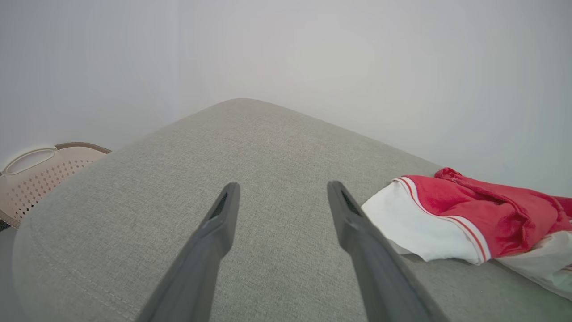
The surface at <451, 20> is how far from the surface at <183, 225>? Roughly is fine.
That's roughly 706 mm.
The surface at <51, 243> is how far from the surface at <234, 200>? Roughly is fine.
That's roughly 232 mm.
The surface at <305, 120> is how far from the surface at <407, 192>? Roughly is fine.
That's roughly 275 mm.
